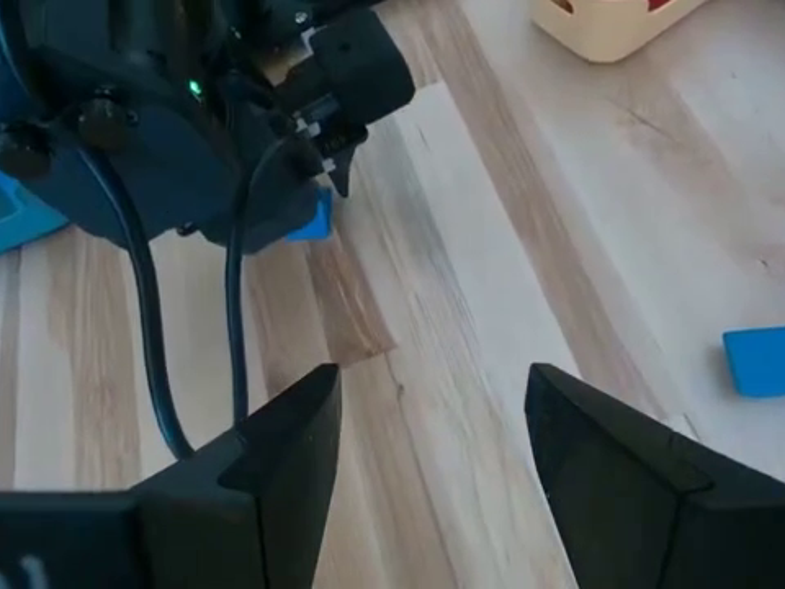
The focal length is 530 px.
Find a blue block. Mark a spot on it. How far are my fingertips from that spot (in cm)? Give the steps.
Where the fingertips would meet: at (438, 390), depth ≈ 10.9 cm
Blue block: at (777, 357), depth ≈ 24.9 cm
Ahead = object depth - fingertip depth = 24.9 - 10.9 = 14.0 cm
Right of the fingertips ≈ 17.5 cm
Down from the fingertips ≈ 0.9 cm
Distance = sqrt(ahead^2 + right^2 + down^2) = sqrt(14.0^2 + 17.5^2 + 0.9^2) = 22.4 cm
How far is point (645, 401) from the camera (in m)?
0.27
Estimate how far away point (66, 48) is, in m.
0.14
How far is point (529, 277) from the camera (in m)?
0.31
